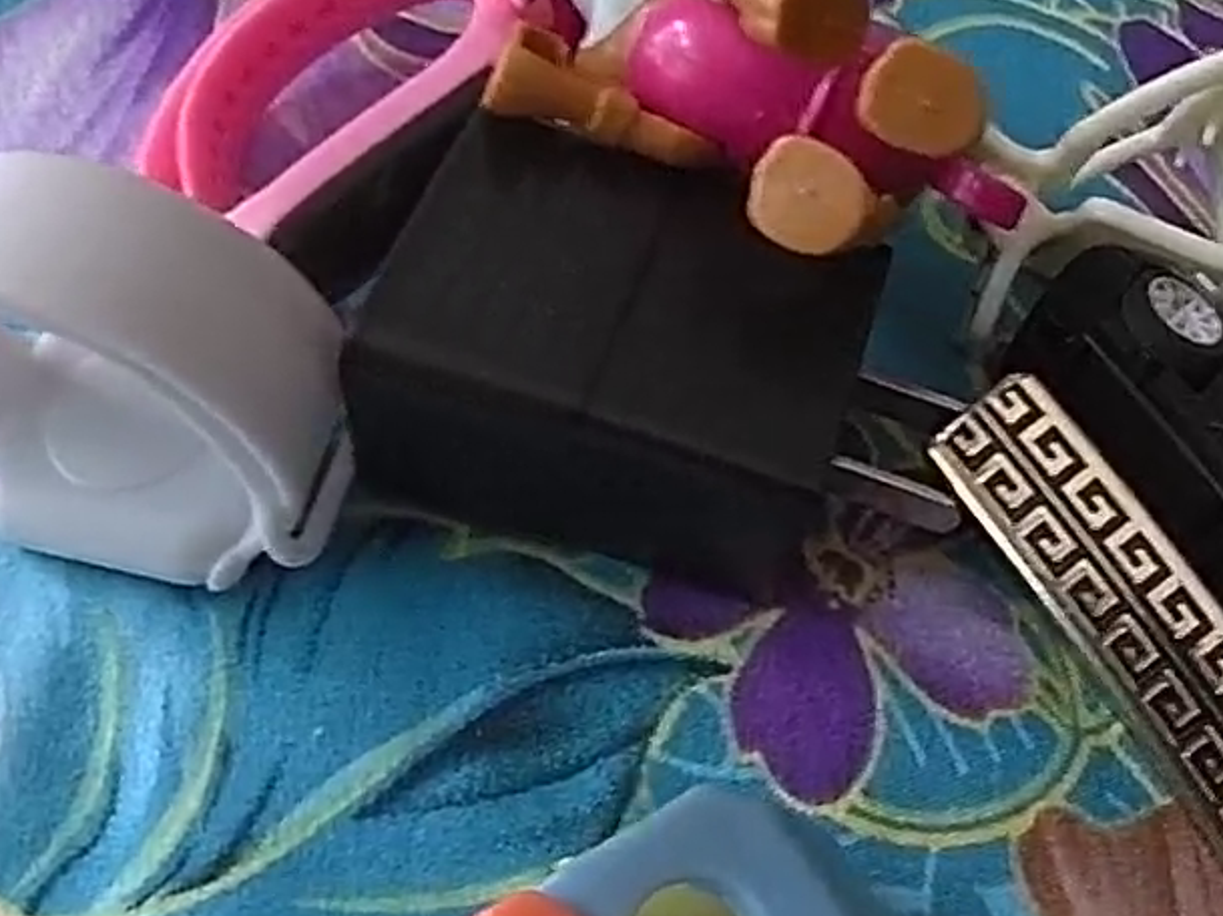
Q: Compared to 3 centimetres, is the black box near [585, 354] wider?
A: Yes
